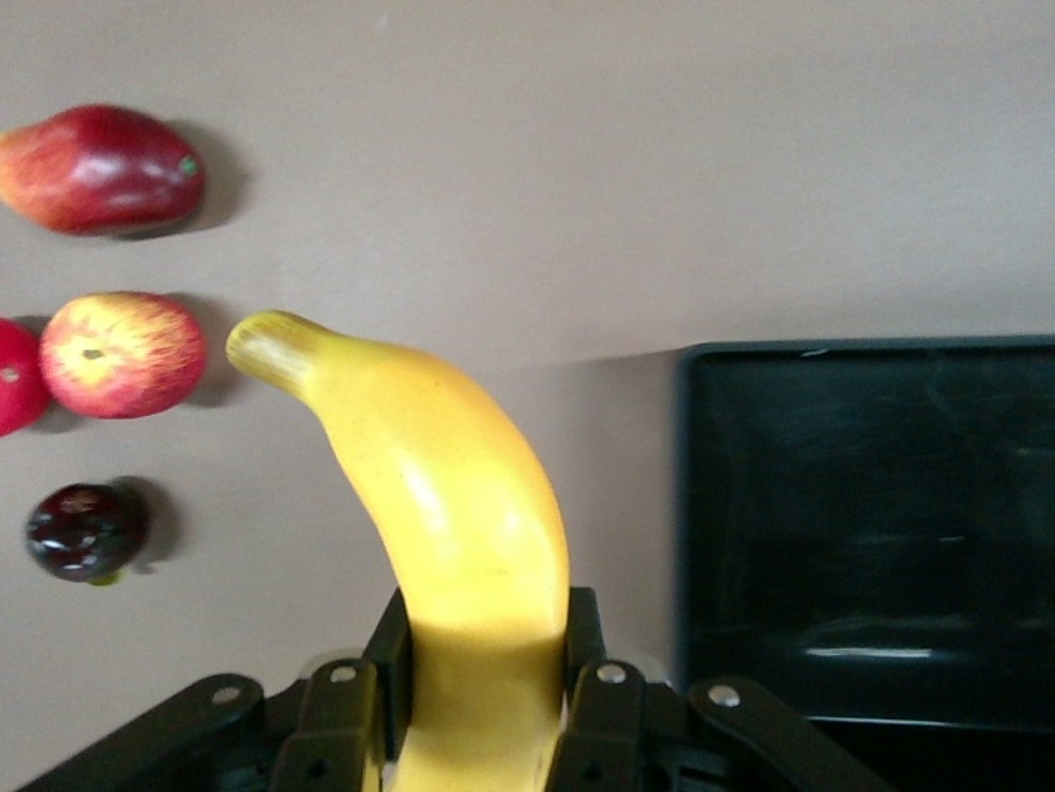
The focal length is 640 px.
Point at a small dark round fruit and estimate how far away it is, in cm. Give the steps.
Position in the image: (86, 528)
Edges: (88, 484), (88, 581)
Size in pixels = 581 - 484 = 97 px
Physical size ≈ 5.7 cm
Distance = focal length × physical size / size in pixels = 640 × 5.7 / 97 = 37.6 cm
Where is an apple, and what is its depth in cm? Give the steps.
Position in the image: (122, 353)
Edges: (123, 292), (123, 418)
Size in pixels = 418 - 292 = 126 px
Physical size ≈ 6.7 cm
Distance = focal length × physical size / size in pixels = 640 × 6.7 / 126 = 34.0 cm
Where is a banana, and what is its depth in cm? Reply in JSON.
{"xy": [449, 479], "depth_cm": 13.5}
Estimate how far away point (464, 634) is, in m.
0.14
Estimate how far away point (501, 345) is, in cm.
36.6
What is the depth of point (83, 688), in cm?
44.5
